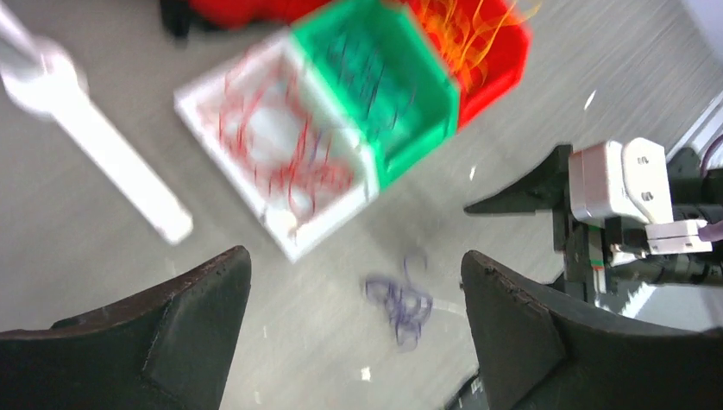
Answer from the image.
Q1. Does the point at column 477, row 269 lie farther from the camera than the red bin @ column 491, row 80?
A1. No.

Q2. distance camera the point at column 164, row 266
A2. I'd estimate 37.5 centimeters.

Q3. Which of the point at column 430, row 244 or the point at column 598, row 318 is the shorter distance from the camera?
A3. It looks like the point at column 598, row 318 is nearer.

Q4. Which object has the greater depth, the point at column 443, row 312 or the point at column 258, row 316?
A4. The point at column 443, row 312 is more distant.

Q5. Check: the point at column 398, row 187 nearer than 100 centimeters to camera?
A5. Yes.

